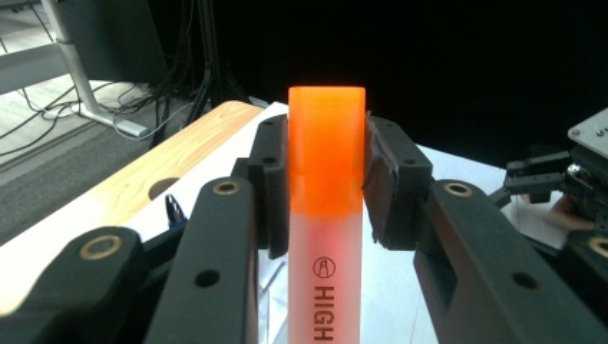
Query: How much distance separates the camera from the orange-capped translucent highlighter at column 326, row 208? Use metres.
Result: 0.103 m.
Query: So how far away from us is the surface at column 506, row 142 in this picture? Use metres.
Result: About 1.092 m.
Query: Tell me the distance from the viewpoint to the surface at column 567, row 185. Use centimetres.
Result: The camera is 30.3 cm from the surface at column 567, row 185.
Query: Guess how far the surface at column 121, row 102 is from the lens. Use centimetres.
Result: Maybe 175.1 cm.
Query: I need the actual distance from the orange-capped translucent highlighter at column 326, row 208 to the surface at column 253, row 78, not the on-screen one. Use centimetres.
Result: 136.0 cm or so.
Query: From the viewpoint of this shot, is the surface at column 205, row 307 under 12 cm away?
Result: Yes.
